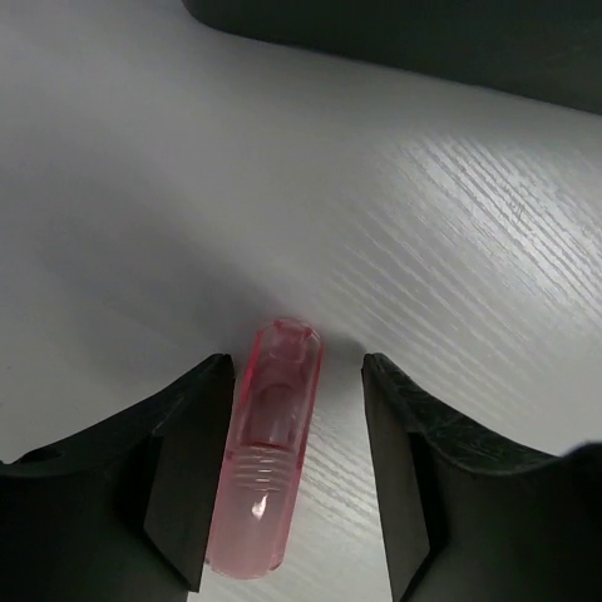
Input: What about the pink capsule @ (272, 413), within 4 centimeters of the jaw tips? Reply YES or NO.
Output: YES
